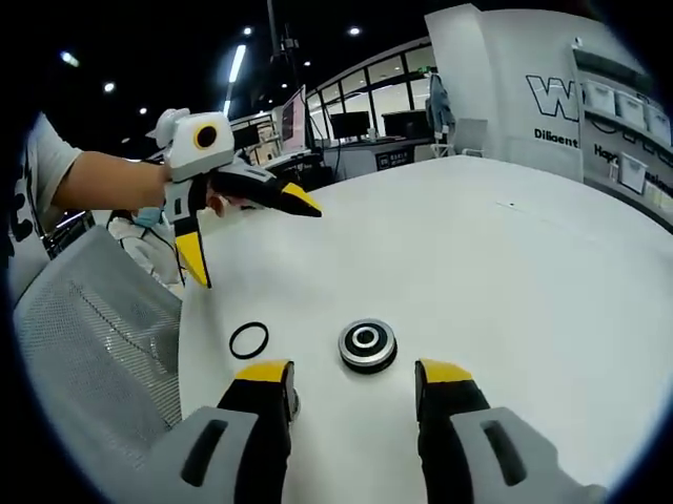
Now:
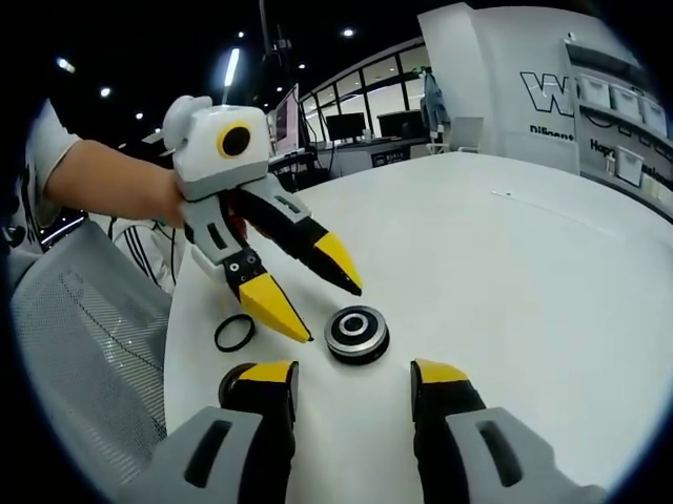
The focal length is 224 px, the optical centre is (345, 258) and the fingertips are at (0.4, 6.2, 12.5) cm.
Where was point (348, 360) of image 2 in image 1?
[360, 370]
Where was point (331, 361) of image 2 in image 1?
[343, 370]
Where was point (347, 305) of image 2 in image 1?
[358, 316]
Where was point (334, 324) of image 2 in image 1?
[348, 336]
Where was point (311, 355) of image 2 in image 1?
[324, 363]
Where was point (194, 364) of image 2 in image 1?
[208, 370]
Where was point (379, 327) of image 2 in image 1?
[388, 339]
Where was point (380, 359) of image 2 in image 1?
[388, 368]
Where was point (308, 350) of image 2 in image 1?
[319, 358]
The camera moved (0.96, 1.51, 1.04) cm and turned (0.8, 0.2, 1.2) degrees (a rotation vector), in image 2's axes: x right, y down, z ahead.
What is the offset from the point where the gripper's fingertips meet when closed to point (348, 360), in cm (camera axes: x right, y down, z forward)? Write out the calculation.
In image 1: (360, 370)
Lens distortion: small
Corrected for the turn = (360, 370) rotated by (-0.8, -0.2, -1.2) degrees = (362, 374)
Disparity in x = 362 − 348 = 14 px
Pixels from centre = 362 − 345 = 17 px
Depth = (focal length × move right − pixels from centre × move ahead) / disparity = (224 × 0.96 − 17 × 1.04) / 14 = (215.04 − 17.68) / 14 = 197.36 / 14 = 14.1 cm
Right of the camera ≈ 0.2 cm
Down from the camera ≈ 7.0 cm
From the fingertips = (right, down, depth) − fingertips = (0.2, 7.0, 14.1) − (0.4, 6.2, 12.5) = (-0.2, 0.8, 1.6) cm
Between the fingers? no
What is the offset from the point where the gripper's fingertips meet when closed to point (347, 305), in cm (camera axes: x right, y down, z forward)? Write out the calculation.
In image 1: (358, 316)
Lens distortion: too large to triangulate
Depth ≈ 18.9 cm
Right of the camera = (x − centre x) × depth / focal length = (347 − 345) × 18.9 / 224 = 0.2 cm
Down from the camera = (y − centre y) × depth / focal length = (305 − 258) × 18.9 / 224 = 4.0 cm
From the fingertips = (right, down, depth) − fingertips = (0.2, 4.0, 18.9) − (0.4, 6.2, 12.5) = (-0.2, -2.2, 6.4) cm
Between the fingers? no
